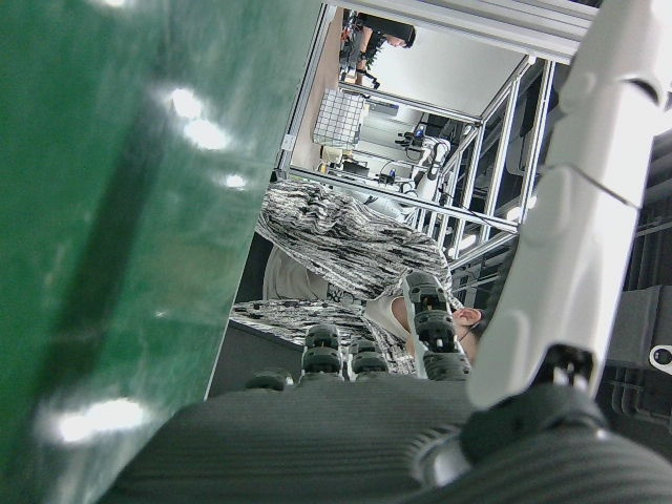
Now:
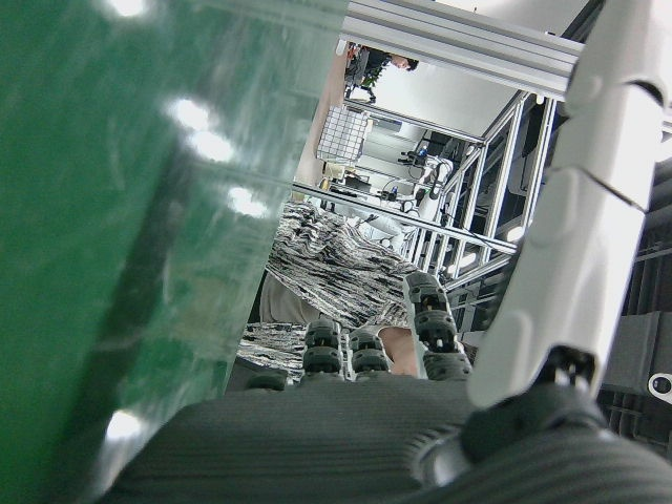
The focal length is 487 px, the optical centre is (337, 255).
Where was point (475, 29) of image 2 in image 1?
out of view
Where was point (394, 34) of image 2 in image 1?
out of view
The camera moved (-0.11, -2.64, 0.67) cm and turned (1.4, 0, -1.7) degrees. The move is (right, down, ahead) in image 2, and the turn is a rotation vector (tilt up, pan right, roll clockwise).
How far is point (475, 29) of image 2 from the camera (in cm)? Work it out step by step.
In image 1: out of view, so can't triangulate
Estimated depth ~ 54.8 cm
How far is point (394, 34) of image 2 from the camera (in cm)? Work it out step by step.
In image 1: out of view, so can't triangulate
Estimated depth ~ 54.4 cm
